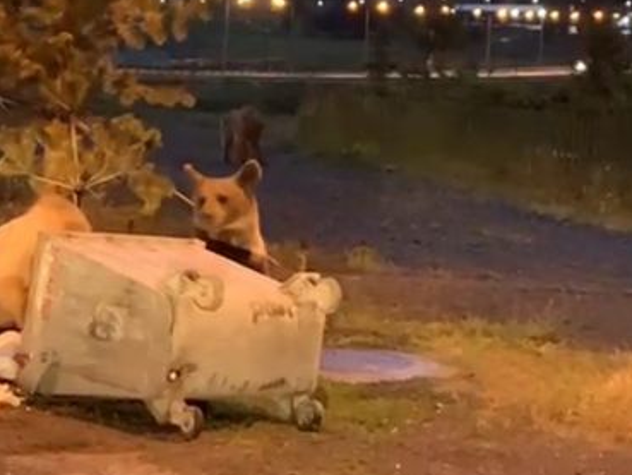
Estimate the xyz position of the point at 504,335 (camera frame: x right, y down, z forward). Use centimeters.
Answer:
(100, 52, 1057)

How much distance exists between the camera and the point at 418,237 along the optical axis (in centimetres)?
1739

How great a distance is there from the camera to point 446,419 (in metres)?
7.91

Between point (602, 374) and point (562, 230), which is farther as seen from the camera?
point (562, 230)

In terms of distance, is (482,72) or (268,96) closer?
(268,96)

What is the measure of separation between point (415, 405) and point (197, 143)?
21.3 m

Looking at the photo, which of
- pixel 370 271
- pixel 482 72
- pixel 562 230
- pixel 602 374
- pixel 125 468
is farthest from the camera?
pixel 482 72

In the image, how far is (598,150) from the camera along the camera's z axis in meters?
24.4

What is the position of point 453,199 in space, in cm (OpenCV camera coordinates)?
(147, -40, 2141)

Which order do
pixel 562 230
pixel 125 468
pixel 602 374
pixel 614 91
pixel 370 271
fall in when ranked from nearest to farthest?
pixel 125 468, pixel 602 374, pixel 370 271, pixel 562 230, pixel 614 91

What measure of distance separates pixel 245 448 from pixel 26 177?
396 centimetres

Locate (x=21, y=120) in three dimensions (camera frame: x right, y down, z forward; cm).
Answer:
(-167, -66, 1120)

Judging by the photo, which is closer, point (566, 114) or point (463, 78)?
point (566, 114)

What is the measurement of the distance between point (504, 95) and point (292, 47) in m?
41.5

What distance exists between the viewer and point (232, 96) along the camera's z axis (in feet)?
132

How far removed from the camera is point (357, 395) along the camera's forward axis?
832cm

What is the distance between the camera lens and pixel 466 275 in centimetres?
1445

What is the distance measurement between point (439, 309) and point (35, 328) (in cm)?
499

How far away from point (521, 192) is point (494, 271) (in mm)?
7419

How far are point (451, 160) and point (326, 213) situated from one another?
657 cm

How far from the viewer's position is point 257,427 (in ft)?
24.7

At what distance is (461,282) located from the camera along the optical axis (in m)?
13.8

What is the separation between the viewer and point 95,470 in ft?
22.1
